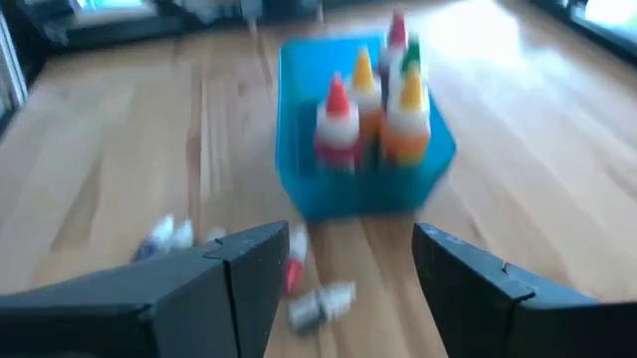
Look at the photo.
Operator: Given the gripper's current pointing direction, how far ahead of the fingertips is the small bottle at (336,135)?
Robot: 10.0 cm
